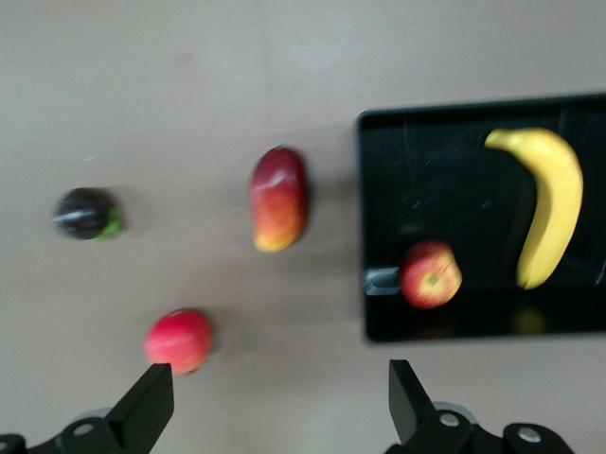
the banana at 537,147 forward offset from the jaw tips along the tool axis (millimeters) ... 234
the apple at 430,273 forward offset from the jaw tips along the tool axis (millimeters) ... 239
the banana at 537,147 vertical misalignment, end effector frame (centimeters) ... up: 13
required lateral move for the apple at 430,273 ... right
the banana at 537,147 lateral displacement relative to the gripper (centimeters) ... right: 25
